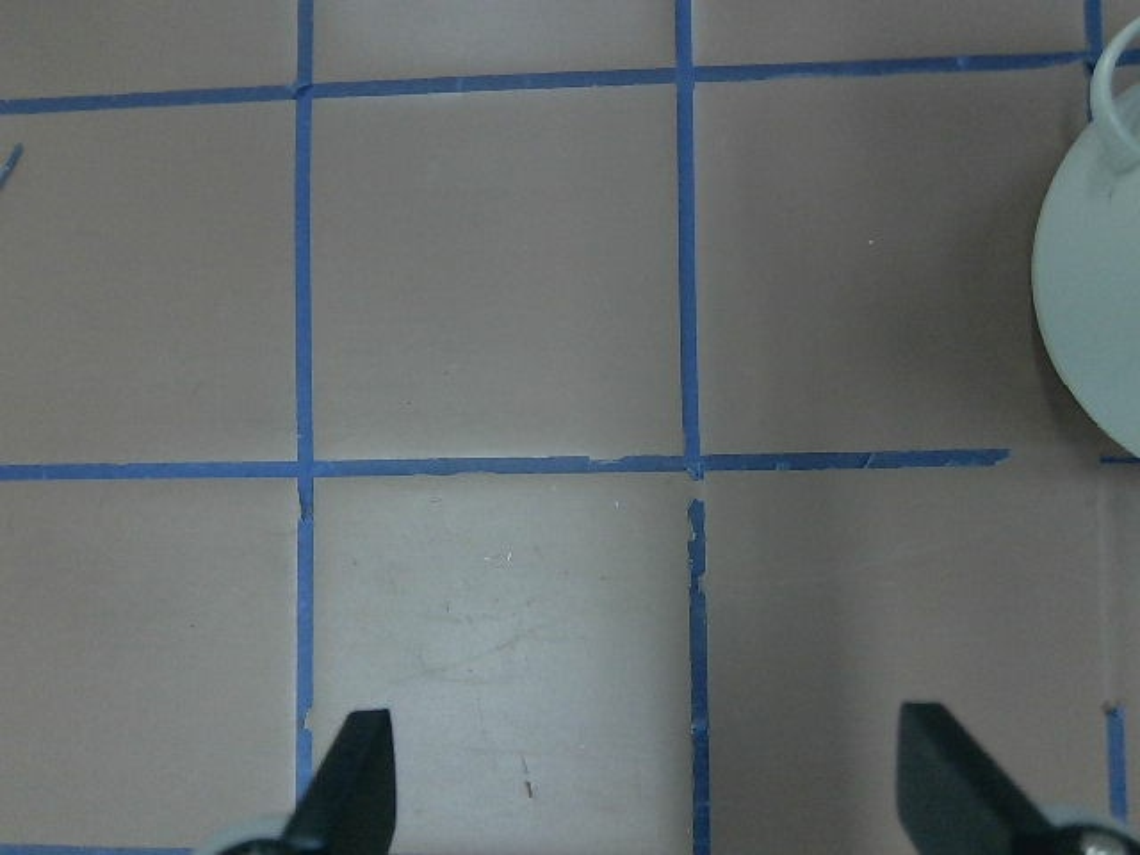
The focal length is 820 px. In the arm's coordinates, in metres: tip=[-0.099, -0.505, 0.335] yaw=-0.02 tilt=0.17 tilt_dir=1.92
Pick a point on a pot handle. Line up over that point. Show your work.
Pot handle: pixel (1114, 132)
Spot straight below the gripper: (631, 553)
Offset right in the image ≈ 0.260 m
Offset up in the image ≈ 0.225 m
Image right, in the arm's axes = (cos(yaw), sin(yaw)) = (cos(-0.02), sin(-0.02)) = (1.000, -0.020)
Image up, in the arm's axes = (-sin(yaw), cos(yaw)) = (0.020, 1.000)
Move = offset right × image right + offset up × image up = 0.260 × (1.000, -0.020) + 0.225 × (0.020, 1.000) = (0.265, 0.220) m
Goal = tip + move = (-0.099, -0.505) + (0.265, 0.220) = (0.166, -0.285) m
Length of the move = √(0.265² + 0.220²) = 0.344 m
Lined up before the move (within 0.02 m)? 0.344 ≥ 0.02, so no
